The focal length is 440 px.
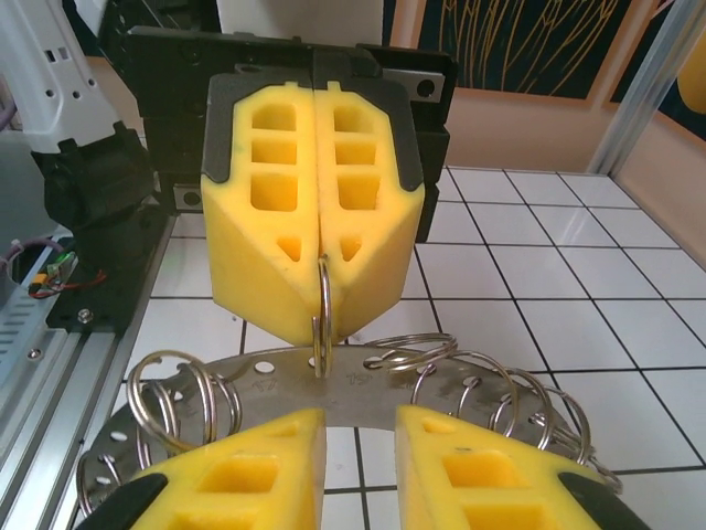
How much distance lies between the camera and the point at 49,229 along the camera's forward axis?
0.506 metres

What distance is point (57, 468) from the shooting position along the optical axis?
12.37 inches

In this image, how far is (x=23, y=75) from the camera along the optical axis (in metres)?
0.325

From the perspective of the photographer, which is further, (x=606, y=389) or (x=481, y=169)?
(x=481, y=169)

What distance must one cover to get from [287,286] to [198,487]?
0.037m

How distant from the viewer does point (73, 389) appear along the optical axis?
0.361m

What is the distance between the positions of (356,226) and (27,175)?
2.178ft

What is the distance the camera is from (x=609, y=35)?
66.9cm

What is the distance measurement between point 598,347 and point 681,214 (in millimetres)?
372

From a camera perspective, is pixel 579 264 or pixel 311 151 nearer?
pixel 311 151

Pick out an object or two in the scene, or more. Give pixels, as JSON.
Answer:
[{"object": "keyring", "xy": [276, 381]}, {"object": "small silvery split ring", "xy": [322, 315]}]

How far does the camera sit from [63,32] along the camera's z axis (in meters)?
0.334

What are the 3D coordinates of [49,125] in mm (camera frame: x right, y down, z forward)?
(-240, -114, 341)

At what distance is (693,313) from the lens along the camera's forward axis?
1.701 ft

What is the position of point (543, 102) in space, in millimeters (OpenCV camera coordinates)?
(322, -282, 730)

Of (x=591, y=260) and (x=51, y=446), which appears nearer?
(x=51, y=446)

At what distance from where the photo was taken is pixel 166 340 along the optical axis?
407mm

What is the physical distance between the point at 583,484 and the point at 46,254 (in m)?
0.555
